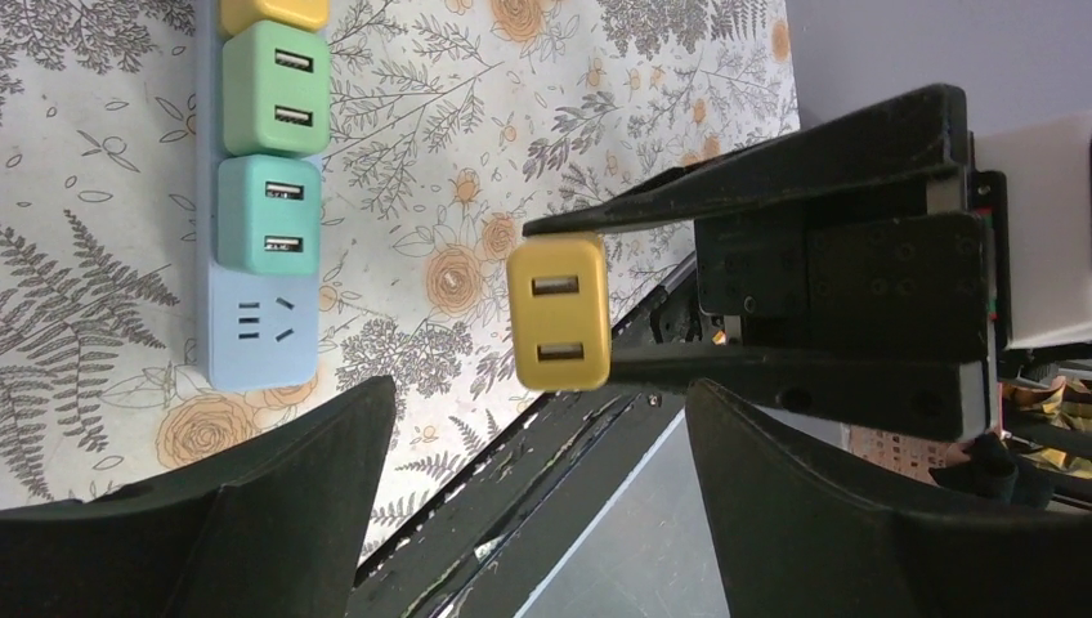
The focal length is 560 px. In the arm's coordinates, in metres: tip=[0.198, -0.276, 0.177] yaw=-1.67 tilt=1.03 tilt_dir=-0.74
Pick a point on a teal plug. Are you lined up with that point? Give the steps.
Teal plug: pixel (271, 186)
Going straight down, the gripper lands at: (539, 384)
Gap right in the image ≈ -0.035 m
Gap up in the image ≈ 0.057 m
Image right, in the arm's axes = (cos(yaw), sin(yaw)) = (cos(-1.67), sin(-1.67)) = (-0.099, -0.995)
Image up, in the arm's axes = (-sin(yaw), cos(yaw)) = (0.995, -0.099)
Move = gap right × image right + gap up × image up = -0.035 × (-0.099, -0.995) + 0.057 × (0.995, -0.099) = (0.060, 0.029) m
Target = tip + move = (0.198, -0.276) + (0.060, 0.029) = (0.258, -0.247) m
Length of the move = √(0.060² + 0.029²) = 0.067 m
Lined up (within 0.02 m)? 0.067 ≥ 0.02, so no
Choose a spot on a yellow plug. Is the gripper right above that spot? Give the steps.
Yellow plug: pixel (559, 263)
Going straight down, the gripper lands at: (539, 384)
Gap right in the image ≈ 0.004 m
Gap up in the image ≈ 0.033 m
Image right, in the arm's axes = (cos(yaw), sin(yaw)) = (cos(-1.67), sin(-1.67)) = (-0.099, -0.995)
Image up, in the arm's axes = (-sin(yaw), cos(yaw)) = (0.995, -0.099)
Move = gap right × image right + gap up × image up = 0.004 × (-0.099, -0.995) + 0.033 × (0.995, -0.099) = (0.032, -0.007) m
Target = tip + move = (0.198, -0.276) + (0.032, -0.007) = (0.230, -0.283) m
Length of the move = √(0.032² + (-0.007)²) = 0.033 m
Lined up (within 0.02 m)? 0.033 ≥ 0.02, so no
